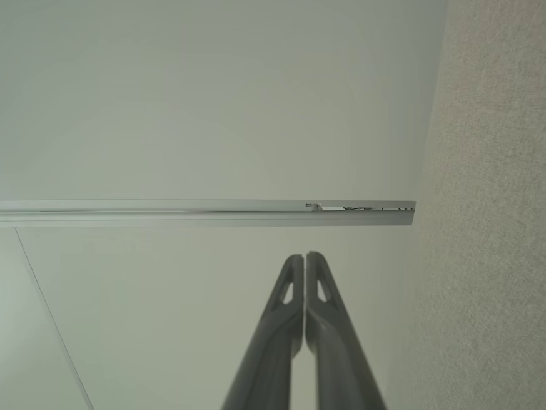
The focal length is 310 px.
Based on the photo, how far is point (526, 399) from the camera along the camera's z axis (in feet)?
0.512

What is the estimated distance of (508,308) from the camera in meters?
0.181

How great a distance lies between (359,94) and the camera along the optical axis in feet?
2.110

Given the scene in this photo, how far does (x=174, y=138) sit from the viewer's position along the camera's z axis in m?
0.713

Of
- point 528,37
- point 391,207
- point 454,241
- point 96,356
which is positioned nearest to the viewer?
point 528,37

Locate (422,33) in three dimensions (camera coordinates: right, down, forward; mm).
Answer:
(287, -330, 596)

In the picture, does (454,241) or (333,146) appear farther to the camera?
(333,146)

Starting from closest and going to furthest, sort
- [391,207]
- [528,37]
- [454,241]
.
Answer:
[528,37] → [454,241] → [391,207]

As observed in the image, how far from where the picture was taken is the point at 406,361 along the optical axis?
0.358 m

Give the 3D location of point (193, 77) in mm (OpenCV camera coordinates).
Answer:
(-160, -257, 669)

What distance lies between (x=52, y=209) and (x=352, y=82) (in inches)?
29.61

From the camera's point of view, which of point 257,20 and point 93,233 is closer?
point 257,20

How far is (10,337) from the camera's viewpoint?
90.9cm

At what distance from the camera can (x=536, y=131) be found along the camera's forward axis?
17.1 cm

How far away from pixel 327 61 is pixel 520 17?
1.538 feet

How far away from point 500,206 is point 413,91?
50.6 centimetres

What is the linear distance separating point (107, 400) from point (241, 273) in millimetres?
679

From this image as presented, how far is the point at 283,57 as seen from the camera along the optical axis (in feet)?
2.093

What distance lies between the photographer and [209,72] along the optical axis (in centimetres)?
66.2

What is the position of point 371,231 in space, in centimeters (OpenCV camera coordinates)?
(24.4, 6.5, 74.6)

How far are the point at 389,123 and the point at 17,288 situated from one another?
1.033 metres

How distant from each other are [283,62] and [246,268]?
485mm

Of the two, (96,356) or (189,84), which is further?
(96,356)
